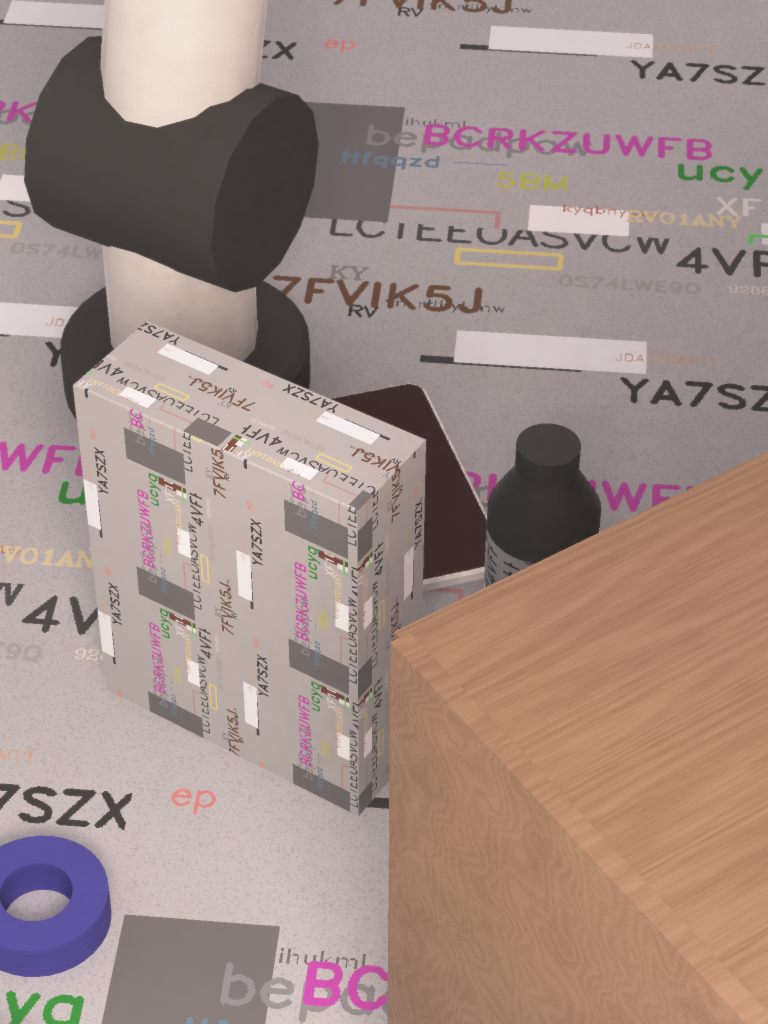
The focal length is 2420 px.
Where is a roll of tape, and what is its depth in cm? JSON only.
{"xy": [64, 929], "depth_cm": 104.9}
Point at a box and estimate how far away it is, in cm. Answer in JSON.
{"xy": [251, 557], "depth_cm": 104.6}
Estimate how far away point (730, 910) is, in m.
0.686
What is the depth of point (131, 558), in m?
1.098
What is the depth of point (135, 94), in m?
1.188
